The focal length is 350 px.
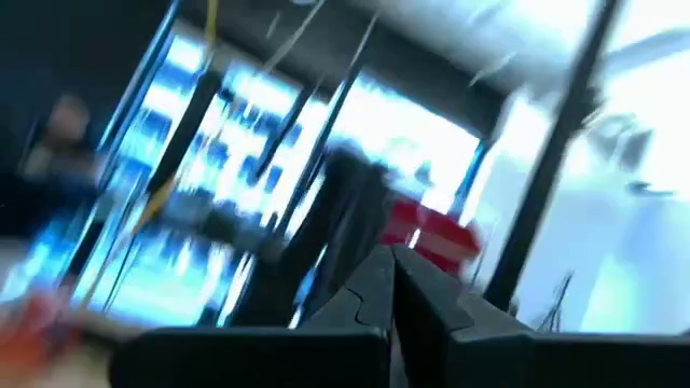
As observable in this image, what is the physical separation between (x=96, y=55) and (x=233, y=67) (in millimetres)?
789

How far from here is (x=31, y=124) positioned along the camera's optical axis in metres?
1.90

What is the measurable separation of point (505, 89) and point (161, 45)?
2601 millimetres

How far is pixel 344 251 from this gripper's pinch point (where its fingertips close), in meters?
0.25

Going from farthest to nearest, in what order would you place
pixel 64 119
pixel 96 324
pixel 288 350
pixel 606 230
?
pixel 606 230, pixel 64 119, pixel 96 324, pixel 288 350

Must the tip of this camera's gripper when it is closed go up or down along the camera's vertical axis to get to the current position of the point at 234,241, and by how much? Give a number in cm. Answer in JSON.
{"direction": "down", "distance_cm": 21.6}

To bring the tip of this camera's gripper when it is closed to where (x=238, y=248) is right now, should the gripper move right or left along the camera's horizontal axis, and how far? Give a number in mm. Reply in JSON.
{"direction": "left", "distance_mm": 585}

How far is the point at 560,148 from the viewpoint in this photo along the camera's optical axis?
0.55 meters

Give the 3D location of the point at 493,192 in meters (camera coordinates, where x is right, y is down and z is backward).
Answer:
(1.130, -0.038, -2.714)

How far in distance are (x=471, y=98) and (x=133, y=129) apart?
95.97 inches

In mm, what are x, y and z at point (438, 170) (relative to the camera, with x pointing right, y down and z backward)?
(690, -203, -2681)

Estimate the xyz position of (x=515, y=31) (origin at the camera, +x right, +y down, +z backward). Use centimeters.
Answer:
(118.6, -117.3, -244.7)

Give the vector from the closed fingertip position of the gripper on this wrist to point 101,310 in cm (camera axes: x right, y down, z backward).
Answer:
(-42.6, 17.3, -47.3)

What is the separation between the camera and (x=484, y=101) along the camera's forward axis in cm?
284.2

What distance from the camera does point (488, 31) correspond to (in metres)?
2.54

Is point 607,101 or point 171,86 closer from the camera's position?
point 171,86

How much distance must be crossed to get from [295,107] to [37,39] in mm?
1528

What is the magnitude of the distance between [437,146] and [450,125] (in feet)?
0.69

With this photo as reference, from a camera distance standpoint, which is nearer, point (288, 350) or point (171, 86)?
point (288, 350)

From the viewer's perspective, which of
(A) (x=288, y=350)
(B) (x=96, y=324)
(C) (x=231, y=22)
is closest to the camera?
(A) (x=288, y=350)

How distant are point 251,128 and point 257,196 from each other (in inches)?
17.34

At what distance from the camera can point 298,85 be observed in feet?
8.01

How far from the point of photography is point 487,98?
2.85 m

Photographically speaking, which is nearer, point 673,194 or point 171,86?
point 171,86

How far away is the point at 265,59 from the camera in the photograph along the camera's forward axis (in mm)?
2413

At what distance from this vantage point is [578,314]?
2583 mm

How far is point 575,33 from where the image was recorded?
89.01 inches
